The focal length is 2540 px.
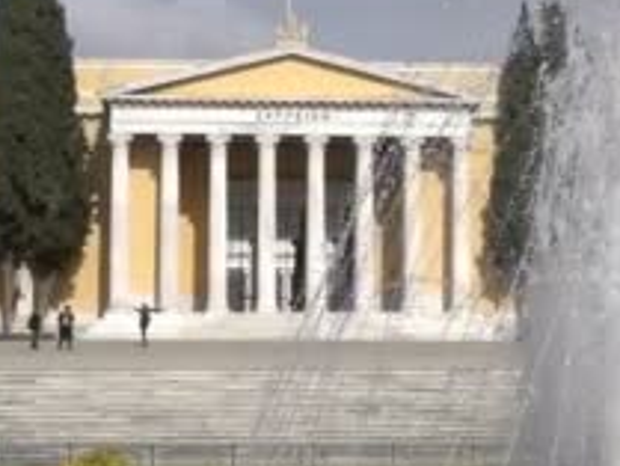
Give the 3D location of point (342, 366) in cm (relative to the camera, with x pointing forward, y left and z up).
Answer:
(4729, -61, -248)

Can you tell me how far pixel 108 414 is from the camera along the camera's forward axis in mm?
45524

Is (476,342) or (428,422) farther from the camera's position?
(476,342)

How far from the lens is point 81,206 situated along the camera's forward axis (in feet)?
220

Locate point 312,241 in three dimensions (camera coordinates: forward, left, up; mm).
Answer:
(71395, -86, -249)

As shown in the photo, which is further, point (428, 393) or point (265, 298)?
point (265, 298)

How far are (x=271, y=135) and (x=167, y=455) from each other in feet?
114

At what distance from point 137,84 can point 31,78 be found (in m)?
7.78

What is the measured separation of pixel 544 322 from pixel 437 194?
212 feet

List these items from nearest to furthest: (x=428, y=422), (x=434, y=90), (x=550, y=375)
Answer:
(x=550, y=375) < (x=428, y=422) < (x=434, y=90)

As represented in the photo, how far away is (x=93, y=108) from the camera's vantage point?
244 feet

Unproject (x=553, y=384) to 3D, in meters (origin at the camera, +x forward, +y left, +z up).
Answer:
(10.93, -1.05, -0.66)

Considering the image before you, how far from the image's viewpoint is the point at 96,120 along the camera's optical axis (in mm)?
74266

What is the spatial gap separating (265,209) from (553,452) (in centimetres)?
6170

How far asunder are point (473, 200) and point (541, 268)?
5954 centimetres

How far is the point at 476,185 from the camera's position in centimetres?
7043

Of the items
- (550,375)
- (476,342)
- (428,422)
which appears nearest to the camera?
(550,375)

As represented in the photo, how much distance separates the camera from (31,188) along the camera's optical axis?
217 feet

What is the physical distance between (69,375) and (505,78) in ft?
85.5

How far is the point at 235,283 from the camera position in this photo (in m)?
74.1

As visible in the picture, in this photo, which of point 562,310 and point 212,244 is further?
point 212,244

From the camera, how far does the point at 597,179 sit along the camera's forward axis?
1219 centimetres

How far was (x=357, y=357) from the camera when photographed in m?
51.3
